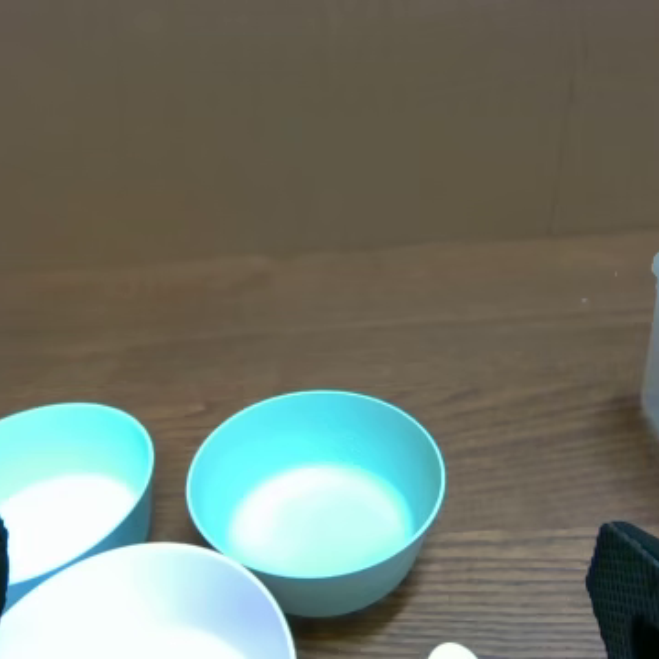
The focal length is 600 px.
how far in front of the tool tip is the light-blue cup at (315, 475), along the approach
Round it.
0.19 m
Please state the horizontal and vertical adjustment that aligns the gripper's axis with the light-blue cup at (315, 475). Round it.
right by 0.01 m and down by 0.15 m
